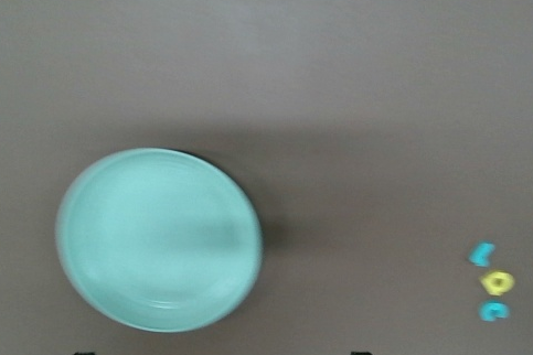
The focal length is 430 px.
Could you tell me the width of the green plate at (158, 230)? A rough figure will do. I'd estimate 201 mm.
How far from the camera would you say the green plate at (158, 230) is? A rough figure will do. I'd estimate 443 mm.
